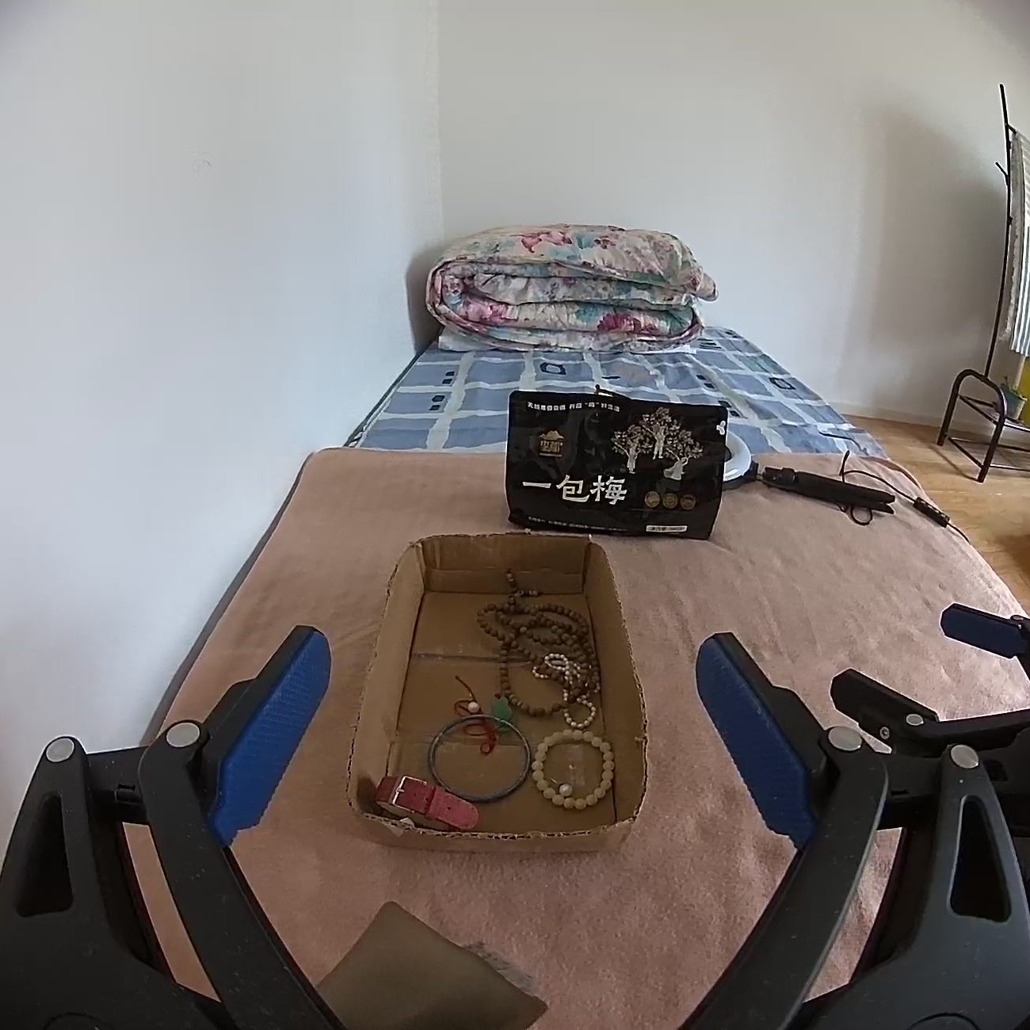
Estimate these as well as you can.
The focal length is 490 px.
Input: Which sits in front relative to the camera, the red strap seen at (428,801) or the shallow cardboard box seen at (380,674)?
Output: The red strap sits closer.
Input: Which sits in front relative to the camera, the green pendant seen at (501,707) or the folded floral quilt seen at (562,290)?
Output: The green pendant sits closer.
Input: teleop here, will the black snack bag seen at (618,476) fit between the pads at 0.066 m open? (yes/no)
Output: No
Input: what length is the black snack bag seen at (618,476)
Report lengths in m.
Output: Roughly 0.239 m.
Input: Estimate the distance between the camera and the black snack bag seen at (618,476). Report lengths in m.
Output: Roughly 0.515 m from the viewpoint.
